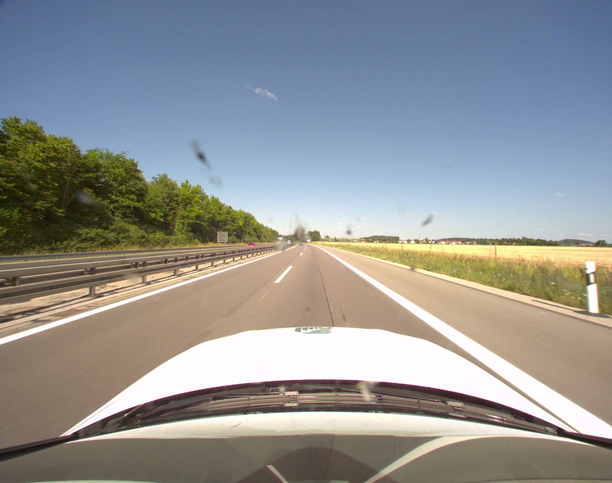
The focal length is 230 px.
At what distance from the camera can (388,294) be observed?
6347 millimetres

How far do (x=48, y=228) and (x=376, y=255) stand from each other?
104 feet

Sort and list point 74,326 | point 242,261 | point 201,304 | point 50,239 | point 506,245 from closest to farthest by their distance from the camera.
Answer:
point 74,326 → point 201,304 → point 506,245 → point 242,261 → point 50,239

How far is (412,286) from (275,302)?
4510 millimetres

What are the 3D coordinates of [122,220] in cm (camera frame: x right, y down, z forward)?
(-2743, -282, 3339)

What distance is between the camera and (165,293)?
7081mm

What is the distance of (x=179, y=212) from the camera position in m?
45.6

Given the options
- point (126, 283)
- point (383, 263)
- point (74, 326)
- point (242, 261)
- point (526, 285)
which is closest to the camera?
point (74, 326)

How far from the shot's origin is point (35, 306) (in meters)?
5.48

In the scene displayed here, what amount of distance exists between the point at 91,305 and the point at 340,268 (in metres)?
10.00

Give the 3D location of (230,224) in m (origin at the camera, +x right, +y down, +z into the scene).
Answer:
(-26.87, -5.35, 77.49)

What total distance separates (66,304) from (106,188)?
3582 cm

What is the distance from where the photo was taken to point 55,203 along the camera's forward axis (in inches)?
900

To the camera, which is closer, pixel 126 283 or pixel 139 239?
pixel 126 283

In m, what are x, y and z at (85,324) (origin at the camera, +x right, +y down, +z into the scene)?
(-4.27, 1.59, 4.35)

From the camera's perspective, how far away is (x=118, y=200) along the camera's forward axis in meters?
34.1

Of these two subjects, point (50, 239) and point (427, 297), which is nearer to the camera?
point (427, 297)

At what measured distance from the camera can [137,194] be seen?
35.6 m

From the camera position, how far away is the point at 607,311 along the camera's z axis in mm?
4879

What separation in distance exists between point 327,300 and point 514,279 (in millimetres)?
6445

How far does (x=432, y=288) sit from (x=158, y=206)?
140ft

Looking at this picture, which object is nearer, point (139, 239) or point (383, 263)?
point (383, 263)

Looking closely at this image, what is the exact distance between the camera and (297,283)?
8.36 meters
